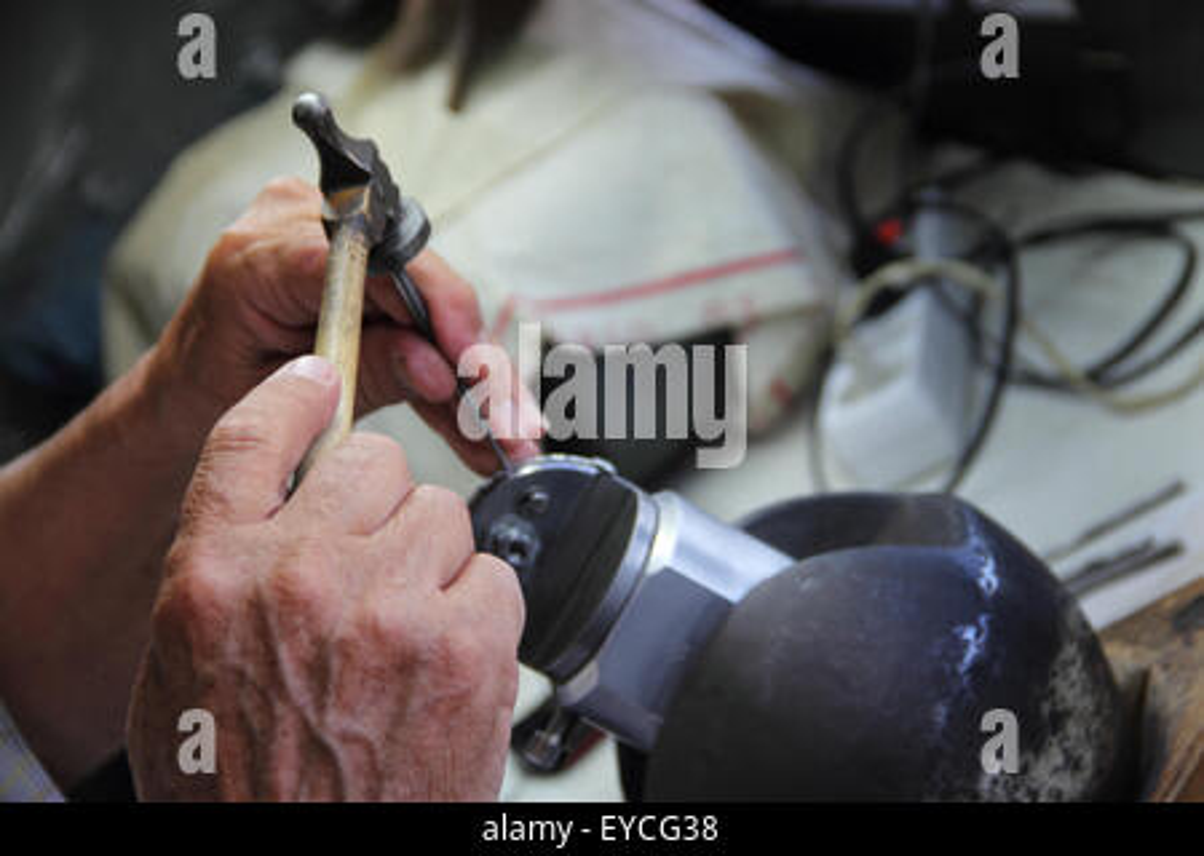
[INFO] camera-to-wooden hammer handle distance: 0.446 m.
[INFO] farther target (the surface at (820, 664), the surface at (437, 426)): The surface at (437, 426).
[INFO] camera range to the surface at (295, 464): 0.421 m.
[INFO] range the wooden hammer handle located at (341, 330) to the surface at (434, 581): 0.074 m.
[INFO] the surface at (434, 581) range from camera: 0.419 m.
